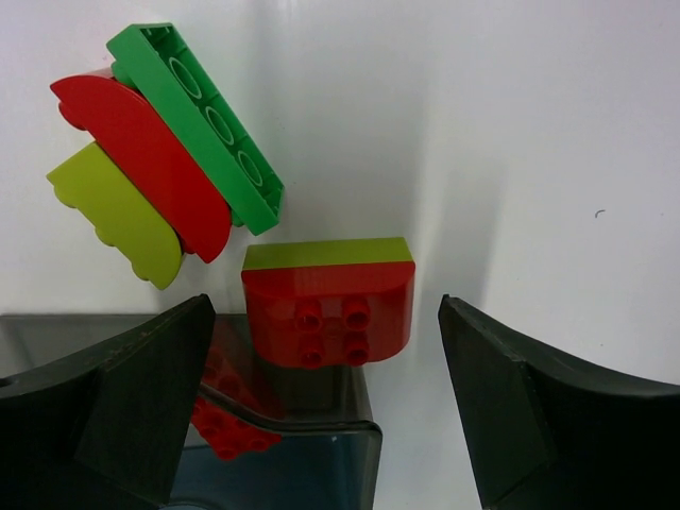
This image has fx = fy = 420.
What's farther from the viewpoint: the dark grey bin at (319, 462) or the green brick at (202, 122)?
The dark grey bin

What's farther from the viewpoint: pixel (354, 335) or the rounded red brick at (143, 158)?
Pixel (354, 335)

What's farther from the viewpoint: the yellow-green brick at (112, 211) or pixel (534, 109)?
Pixel (534, 109)

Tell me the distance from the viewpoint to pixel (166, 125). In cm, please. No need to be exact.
11 cm

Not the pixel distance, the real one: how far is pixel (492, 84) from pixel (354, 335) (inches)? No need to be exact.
4 in

